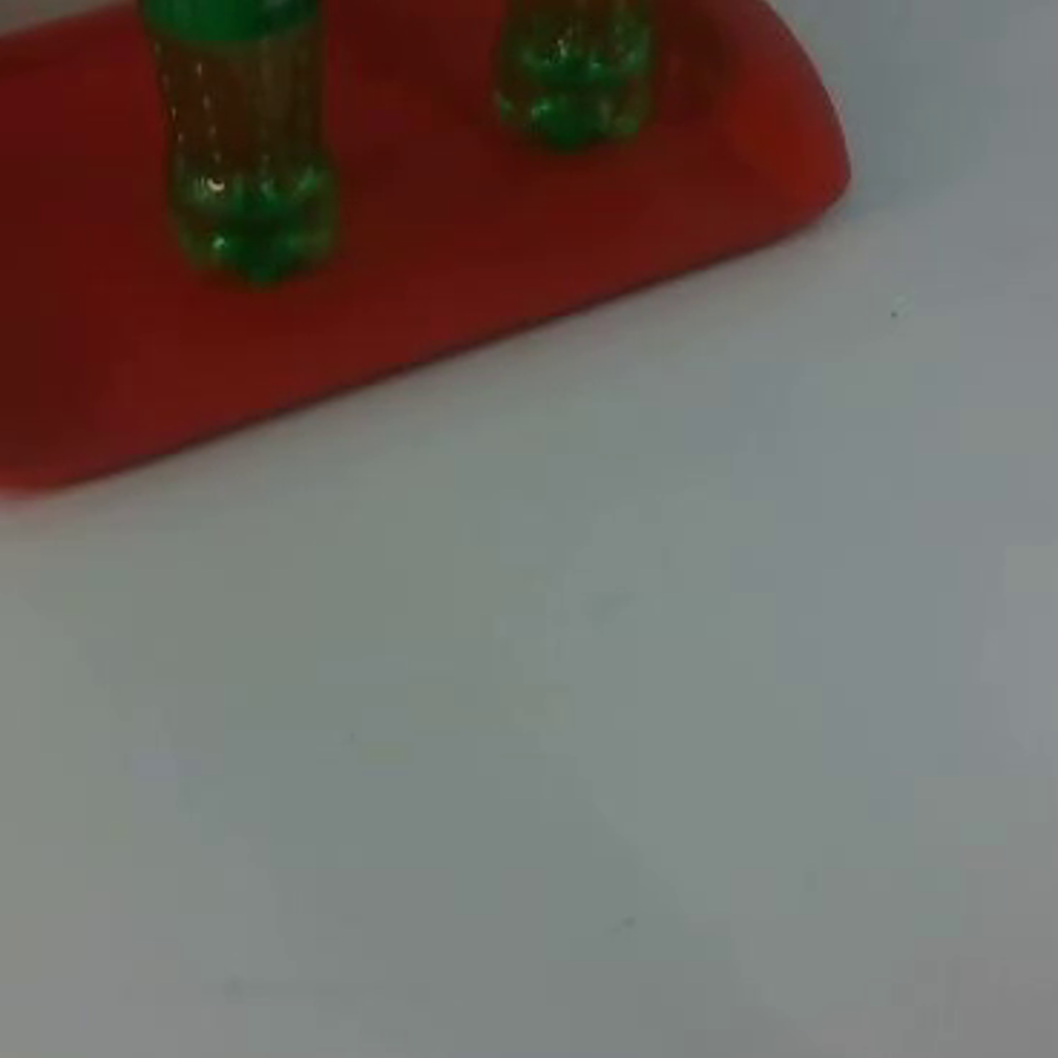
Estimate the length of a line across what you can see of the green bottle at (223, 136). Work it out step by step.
Real size ≈ 5.1 cm
Endpoints: (171, 141), (320, 127)
Size in the image = √((320 − 171)² + (141 − 127)²) = 150 px
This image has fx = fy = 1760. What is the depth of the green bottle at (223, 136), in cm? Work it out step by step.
Depth = focal length × real size ÷ size in the image = 1760 × 5.1 ÷ 150 = 59.8 cm
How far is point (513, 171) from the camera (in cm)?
67.3
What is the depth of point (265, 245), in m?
0.624
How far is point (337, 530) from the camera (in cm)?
55.9
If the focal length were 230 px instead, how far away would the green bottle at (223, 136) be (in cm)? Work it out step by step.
Depth = focal length × real size ÷ size in the image = 230 × 5.1 ÷ 150 = 7.8 cm
